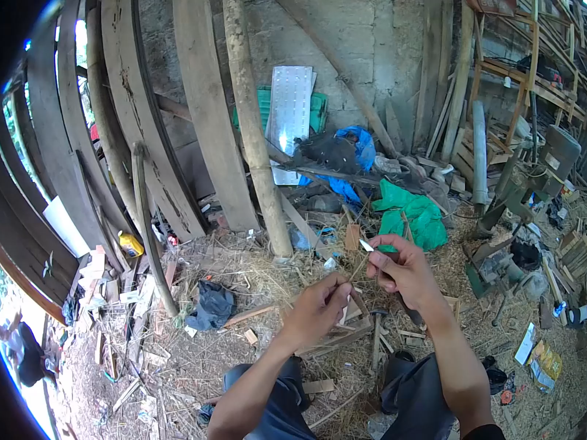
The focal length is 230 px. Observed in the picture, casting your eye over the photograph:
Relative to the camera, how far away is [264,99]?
1.147 metres

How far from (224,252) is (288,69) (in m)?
1.032

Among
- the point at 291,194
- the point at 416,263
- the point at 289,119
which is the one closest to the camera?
the point at 416,263

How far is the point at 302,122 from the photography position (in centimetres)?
113.4

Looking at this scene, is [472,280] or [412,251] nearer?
[412,251]

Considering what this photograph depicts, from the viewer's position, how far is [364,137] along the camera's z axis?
1230 mm

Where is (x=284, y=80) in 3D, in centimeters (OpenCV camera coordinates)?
(-7.5, -75.6, 106.5)

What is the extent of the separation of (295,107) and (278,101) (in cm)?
10.0

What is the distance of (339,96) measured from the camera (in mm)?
1212

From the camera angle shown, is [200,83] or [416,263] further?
[200,83]

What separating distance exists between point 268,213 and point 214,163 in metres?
0.360

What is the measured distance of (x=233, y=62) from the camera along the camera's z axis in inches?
25.29

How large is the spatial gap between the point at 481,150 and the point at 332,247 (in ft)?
3.337

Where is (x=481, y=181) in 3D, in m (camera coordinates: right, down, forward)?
(0.997, -0.221, 0.888)

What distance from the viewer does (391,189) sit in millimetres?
889

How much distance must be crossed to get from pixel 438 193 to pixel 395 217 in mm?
431

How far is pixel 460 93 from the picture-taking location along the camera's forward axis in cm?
94.5

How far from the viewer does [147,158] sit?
2.873 ft

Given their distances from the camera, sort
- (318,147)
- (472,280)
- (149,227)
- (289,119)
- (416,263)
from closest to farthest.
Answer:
(416,263), (472,280), (149,227), (318,147), (289,119)

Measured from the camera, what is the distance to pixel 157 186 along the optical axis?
3.219 feet

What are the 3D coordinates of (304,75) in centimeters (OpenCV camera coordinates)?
(3.3, -78.9, 105.0)

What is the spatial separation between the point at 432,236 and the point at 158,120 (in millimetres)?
1338

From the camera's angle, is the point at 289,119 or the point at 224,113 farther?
the point at 289,119
